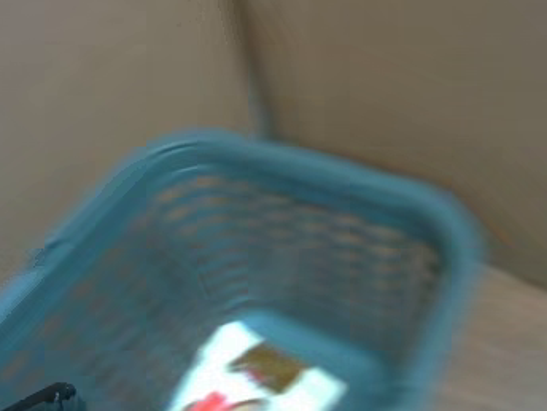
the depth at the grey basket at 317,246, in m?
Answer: 0.480 m
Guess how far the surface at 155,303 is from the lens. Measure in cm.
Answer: 50.6 cm
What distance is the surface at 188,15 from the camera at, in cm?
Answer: 58.7 cm
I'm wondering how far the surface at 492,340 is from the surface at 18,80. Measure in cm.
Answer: 54.3 cm
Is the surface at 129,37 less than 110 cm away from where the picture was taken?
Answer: yep
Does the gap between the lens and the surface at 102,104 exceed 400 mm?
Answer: yep
